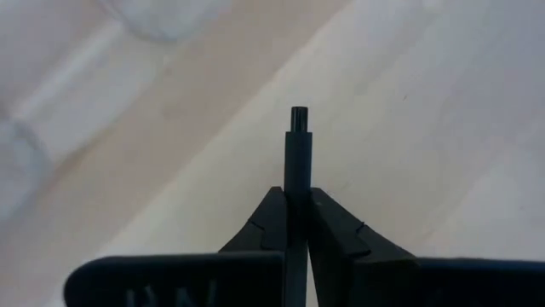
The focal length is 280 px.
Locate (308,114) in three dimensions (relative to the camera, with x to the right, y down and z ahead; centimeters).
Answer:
(2.1, -2.5, 16.8)

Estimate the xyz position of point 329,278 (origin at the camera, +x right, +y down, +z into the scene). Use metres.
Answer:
(0.014, 0.032, 0.072)

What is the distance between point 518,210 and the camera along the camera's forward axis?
0.173 m

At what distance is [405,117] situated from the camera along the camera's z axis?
171mm

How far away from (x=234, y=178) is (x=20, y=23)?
0.509ft

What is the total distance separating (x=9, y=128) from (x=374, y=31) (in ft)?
0.740

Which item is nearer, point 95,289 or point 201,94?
point 95,289

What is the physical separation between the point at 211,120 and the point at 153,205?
61mm

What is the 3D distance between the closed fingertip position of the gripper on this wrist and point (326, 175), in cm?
6.3

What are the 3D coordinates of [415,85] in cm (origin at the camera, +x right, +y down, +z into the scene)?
(8.8, -4.4, 17.2)

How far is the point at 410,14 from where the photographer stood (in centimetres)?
17.2

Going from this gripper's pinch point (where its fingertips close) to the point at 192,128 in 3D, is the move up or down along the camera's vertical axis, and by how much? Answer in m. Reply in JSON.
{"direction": "up", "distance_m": 0.036}

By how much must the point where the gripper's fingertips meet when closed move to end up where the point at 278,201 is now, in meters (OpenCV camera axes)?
(-0.009, -0.004, -0.019)

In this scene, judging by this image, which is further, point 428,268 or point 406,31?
point 406,31

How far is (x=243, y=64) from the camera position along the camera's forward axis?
6.56 inches

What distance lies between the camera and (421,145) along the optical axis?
17.1 cm

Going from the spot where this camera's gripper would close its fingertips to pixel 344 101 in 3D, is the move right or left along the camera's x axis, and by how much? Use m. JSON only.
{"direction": "right", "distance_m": 0.033}

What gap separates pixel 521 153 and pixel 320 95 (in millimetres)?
134

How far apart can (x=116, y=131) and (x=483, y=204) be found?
0.756 ft

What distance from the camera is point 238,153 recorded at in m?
0.166

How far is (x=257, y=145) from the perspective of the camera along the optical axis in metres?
0.166

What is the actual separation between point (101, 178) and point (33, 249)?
0.056 meters

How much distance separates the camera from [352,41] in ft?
0.558

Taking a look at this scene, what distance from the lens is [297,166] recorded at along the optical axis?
0.099 metres
